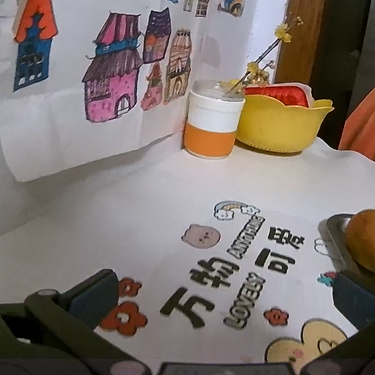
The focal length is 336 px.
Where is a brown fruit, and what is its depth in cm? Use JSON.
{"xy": [372, 244], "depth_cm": 28.0}
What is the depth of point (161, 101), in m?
0.411
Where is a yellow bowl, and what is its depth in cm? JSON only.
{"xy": [284, 126], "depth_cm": 53.0}
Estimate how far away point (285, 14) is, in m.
0.651
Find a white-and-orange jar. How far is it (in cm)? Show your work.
Location: (211, 124)
Edge pixels: (207, 158), (219, 81)
Size in pixels = √((219 − 207)² + (158 − 81)²) = 78 px
Physical size ≈ 12.1 cm
Depth = focal length × physical size / size in pixels = 336 × 12.1 / 78 = 52.1 cm
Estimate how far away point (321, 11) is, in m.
0.622
